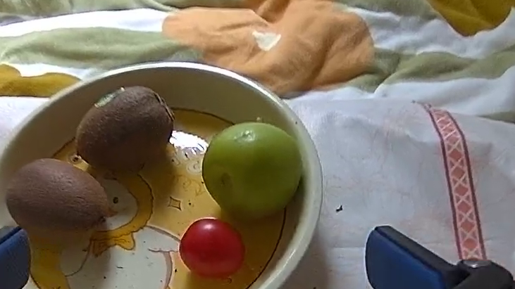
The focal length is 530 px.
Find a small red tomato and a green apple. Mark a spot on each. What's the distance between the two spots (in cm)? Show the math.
Small red tomato: pixel (211, 247), depth ≈ 26.2 cm
Green apple: pixel (250, 164), depth ≈ 27.2 cm
Difference in the image plane ≈ 4.6 cm
Depth difference = 27.2 - 26.2 = 1.0 cm
Straight-line distance = sqrt(difference in the image plane^2 + depth difference^2) = sqrt(4.6^2 + 1.0^2) = 4.7 cm
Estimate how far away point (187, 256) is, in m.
0.268
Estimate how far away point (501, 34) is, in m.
0.612
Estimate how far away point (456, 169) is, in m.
0.302
